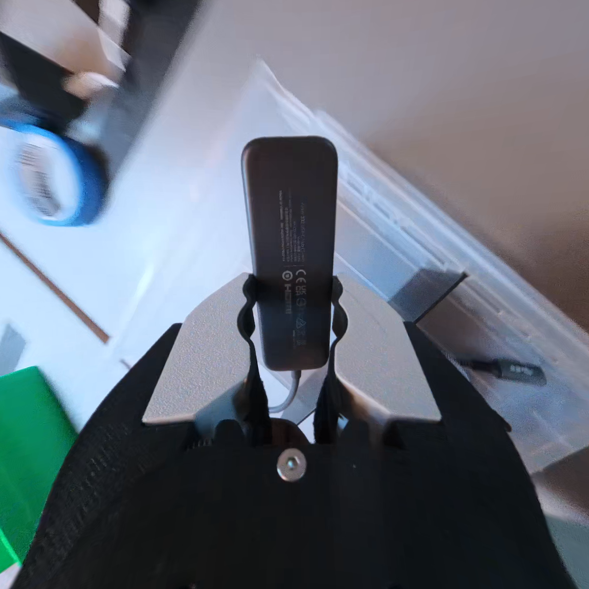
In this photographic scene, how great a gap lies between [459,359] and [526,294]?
0.416ft

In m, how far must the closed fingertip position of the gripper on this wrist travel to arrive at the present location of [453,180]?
0.156

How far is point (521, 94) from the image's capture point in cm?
17.1

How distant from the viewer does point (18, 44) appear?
203 millimetres

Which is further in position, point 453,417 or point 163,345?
point 163,345

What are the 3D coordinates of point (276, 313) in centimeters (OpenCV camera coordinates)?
(-0.9, 1.0, 12.9)

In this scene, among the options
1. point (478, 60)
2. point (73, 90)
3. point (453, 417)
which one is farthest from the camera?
point (73, 90)

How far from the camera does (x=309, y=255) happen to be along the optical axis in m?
0.116

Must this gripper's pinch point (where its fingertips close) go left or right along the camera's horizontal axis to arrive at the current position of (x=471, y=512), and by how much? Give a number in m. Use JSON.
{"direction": "right", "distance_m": 0.031}

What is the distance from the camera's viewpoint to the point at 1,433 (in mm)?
294

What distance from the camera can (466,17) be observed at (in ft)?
0.552

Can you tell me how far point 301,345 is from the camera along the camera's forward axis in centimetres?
13.7

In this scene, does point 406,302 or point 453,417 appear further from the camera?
point 406,302

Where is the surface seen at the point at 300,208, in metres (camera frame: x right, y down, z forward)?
(0.003, -0.037, 0.107)

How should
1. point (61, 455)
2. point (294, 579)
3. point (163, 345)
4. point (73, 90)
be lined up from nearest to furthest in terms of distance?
point (294, 579), point (163, 345), point (73, 90), point (61, 455)

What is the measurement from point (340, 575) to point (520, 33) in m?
0.288

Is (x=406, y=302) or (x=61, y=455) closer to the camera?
(x=406, y=302)

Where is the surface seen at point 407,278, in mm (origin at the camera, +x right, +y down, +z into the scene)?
(98, -14, 216)

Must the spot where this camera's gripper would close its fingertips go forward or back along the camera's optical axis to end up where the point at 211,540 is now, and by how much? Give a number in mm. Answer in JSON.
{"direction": "back", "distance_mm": 103}

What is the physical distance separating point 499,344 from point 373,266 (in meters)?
0.124

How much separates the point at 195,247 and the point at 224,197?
0.199ft

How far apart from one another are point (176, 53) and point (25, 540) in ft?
1.759

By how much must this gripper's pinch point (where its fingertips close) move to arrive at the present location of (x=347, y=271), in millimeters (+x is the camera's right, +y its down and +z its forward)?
(49, -11, 84)

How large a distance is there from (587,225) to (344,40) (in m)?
0.226

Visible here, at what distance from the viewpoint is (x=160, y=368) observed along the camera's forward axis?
0.074 meters

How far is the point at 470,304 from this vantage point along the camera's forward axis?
203 millimetres

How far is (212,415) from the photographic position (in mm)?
64
